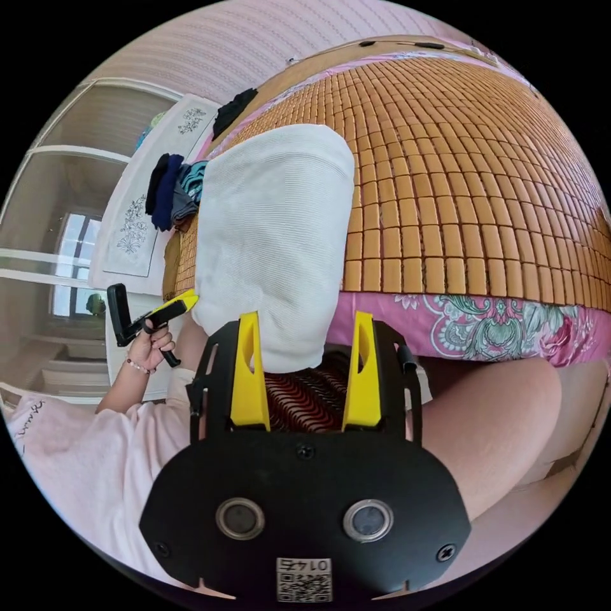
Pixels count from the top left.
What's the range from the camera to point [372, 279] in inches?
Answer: 8.0 inches
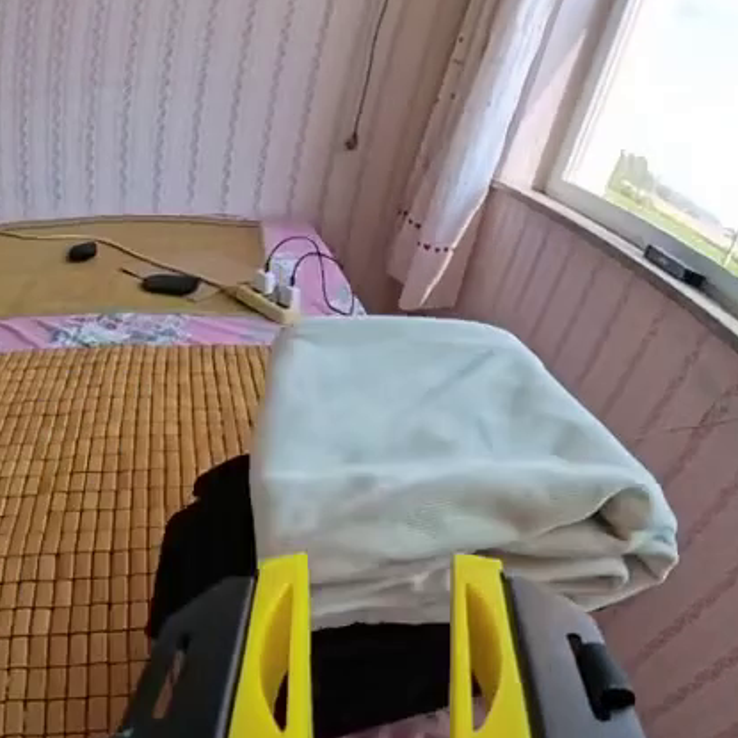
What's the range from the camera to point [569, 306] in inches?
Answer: 61.0 inches
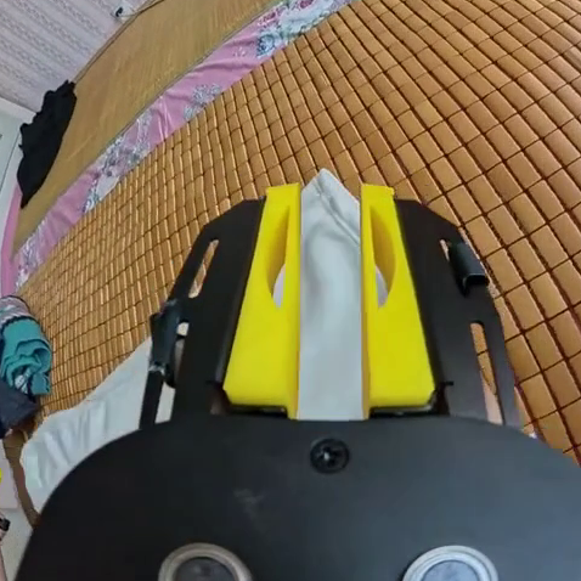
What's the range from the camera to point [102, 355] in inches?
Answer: 26.7 inches
